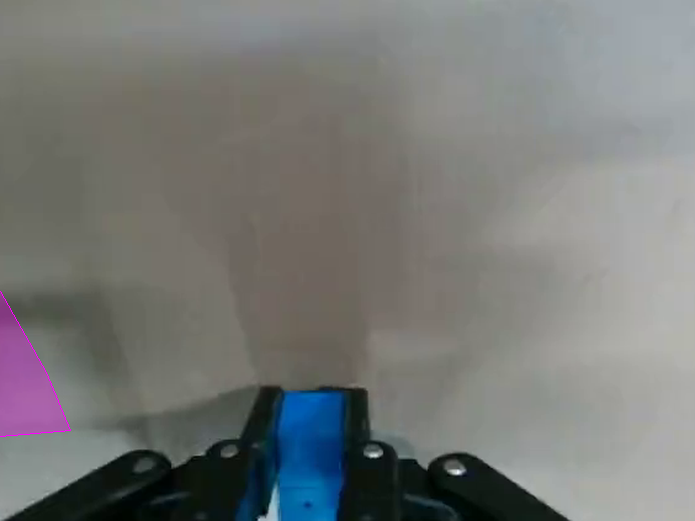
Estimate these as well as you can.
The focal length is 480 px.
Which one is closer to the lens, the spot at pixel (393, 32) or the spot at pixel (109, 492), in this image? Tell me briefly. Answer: Should be the spot at pixel (109, 492).
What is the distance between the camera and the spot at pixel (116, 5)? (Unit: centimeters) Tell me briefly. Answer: 12.1 cm or so.
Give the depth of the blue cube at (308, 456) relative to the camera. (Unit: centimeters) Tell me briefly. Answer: Roughly 13.3 cm.
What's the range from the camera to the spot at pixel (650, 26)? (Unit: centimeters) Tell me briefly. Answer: 12.8 cm.
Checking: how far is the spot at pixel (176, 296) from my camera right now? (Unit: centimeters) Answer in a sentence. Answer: I'd say 14.7 cm.
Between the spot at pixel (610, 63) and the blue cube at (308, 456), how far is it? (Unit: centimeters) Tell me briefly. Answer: Roughly 13.7 cm in a straight line.
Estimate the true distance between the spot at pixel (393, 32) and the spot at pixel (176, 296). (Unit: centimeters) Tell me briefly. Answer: Estimated: 9.9 cm.
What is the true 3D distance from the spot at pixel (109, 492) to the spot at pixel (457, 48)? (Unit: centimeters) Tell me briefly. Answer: Close to 13.3 cm.
